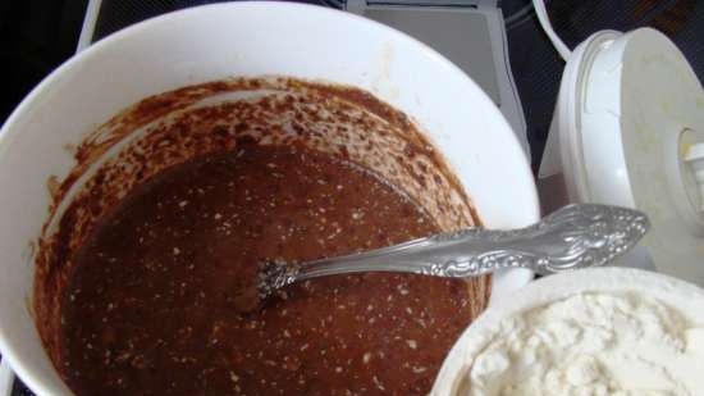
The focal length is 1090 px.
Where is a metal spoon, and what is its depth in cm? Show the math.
Position in the image: (484, 250)
Opposite edges: (246, 292), (649, 227)
Span in the image = √((649 - 246)² + (292 - 227)²) = 408 px
True span ≈ 14.0 cm
Distance from the camera = focal length · true span / span in the image = 1090 · 14.0 / 408 = 37.4 cm
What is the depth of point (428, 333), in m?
0.435
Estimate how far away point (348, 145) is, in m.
0.478
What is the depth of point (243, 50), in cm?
43.6
